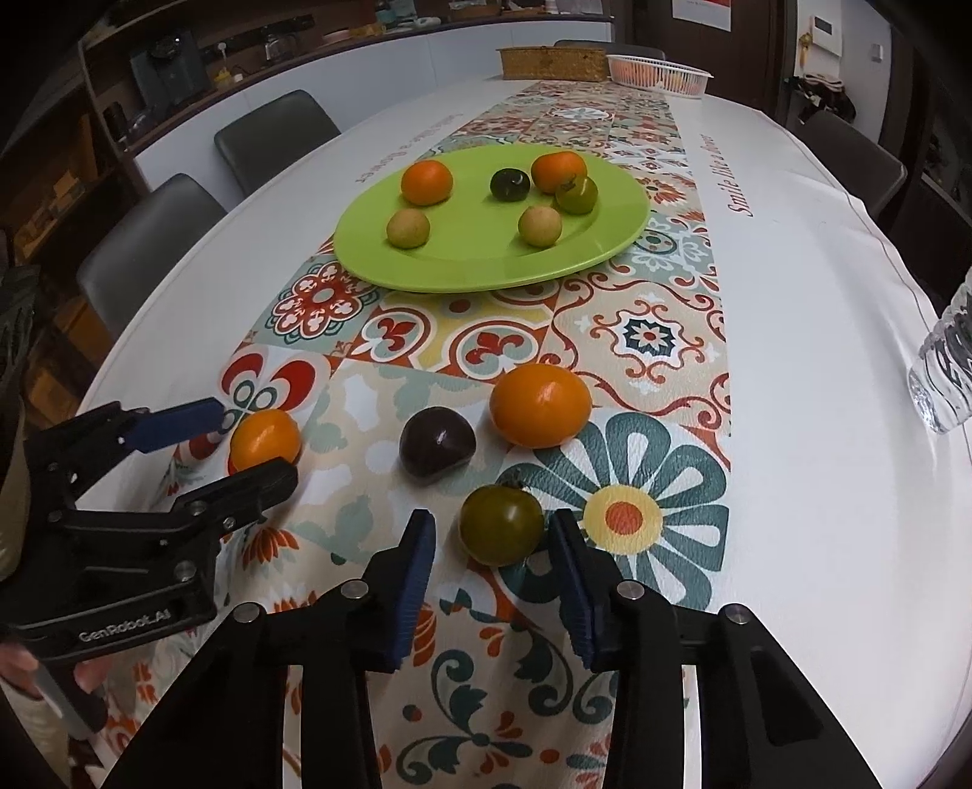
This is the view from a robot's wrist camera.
Input: Locate the patterned tile-print cloth and estimate the distance from the camera (centimetres).
Output: [644, 328], 17.0 centimeters
Input: Determine the physical width of the dark purple round fruit located at [436, 445].
Output: about 2.8 centimeters
Input: Give a pixel on the larger orange tomato-like fruit, and its distance along the optical axis in centimetres.
Output: [539, 405], 12.8 centimeters
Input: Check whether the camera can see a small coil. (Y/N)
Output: N
Input: Is a flat round lime-green plate in the frame? (Y/N)
Output: Y
